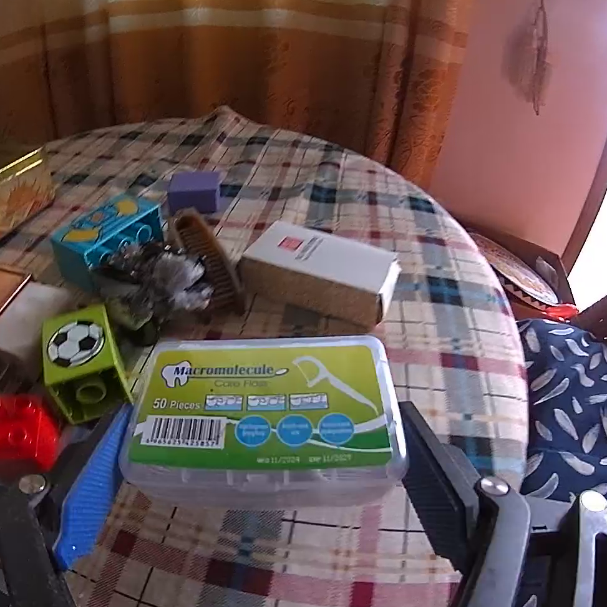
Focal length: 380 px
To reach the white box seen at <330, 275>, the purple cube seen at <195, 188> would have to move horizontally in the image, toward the right.
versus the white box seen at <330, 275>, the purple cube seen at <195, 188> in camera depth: farther
